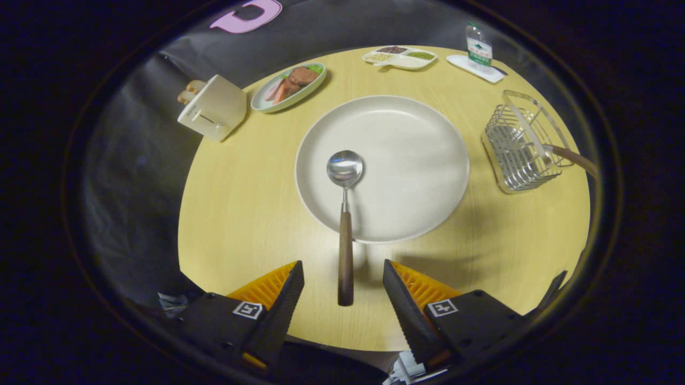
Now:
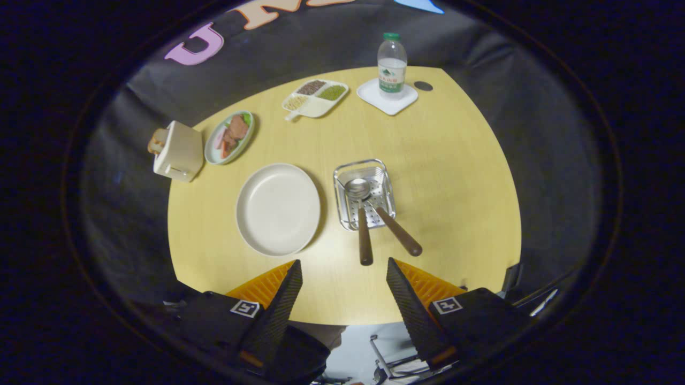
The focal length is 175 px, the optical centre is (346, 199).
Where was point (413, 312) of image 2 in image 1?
on the gripper
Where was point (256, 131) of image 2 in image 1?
[328, 79]
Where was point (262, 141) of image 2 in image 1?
[340, 86]
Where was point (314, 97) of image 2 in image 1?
[401, 55]
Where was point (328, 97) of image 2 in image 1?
[419, 57]
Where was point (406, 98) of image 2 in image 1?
[496, 74]
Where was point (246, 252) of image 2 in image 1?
[301, 234]
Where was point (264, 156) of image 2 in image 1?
[346, 98]
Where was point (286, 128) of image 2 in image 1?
[373, 75]
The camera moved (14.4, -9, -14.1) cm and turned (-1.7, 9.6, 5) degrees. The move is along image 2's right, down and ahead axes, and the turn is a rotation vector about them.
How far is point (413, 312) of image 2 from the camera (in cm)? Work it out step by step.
In image 1: it moves with the camera, so can't triangulate
Estimated depth ≈ 7.3 cm
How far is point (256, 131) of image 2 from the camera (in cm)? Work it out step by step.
In image 1: (328, 79)
Lens distortion: too large to triangulate
Estimated depth ≈ 43.0 cm
